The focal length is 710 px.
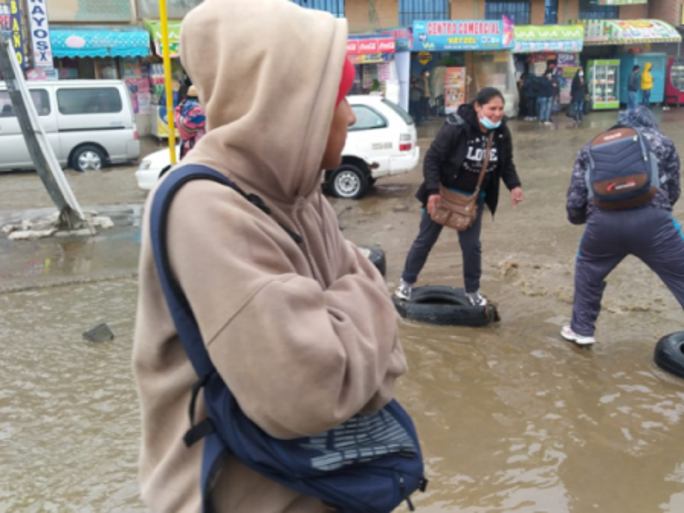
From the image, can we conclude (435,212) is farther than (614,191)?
Yes

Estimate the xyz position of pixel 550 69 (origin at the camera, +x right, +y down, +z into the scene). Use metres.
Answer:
(6.77, -6.08, 23.20)

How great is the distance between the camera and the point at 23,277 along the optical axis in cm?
672

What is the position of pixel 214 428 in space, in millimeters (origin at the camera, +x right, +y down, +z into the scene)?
(-231, 311, 1291)

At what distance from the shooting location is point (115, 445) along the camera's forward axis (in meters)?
3.66

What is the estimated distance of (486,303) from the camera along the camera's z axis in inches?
218

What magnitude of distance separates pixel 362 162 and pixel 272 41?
957 cm

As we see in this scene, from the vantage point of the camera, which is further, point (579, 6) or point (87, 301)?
point (579, 6)

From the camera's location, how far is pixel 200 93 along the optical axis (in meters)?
1.36

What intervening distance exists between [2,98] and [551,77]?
16.1 m

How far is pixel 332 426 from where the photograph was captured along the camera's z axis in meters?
1.22

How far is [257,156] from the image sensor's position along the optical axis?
130 cm

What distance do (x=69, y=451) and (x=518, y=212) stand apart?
23.5 feet

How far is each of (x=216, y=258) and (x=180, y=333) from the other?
6.7 inches

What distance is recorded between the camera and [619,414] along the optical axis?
4.00 m

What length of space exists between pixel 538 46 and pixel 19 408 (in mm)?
22658

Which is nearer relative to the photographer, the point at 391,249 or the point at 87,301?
the point at 87,301

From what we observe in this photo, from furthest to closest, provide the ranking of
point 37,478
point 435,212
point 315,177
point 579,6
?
1. point 579,6
2. point 435,212
3. point 37,478
4. point 315,177

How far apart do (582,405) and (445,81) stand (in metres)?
20.6

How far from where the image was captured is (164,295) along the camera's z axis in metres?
1.26

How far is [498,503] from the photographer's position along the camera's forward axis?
10.5 ft

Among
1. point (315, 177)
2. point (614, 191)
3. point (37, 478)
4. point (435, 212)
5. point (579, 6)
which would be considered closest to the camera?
point (315, 177)

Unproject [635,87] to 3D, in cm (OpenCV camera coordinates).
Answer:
(1002, -575, 2434)
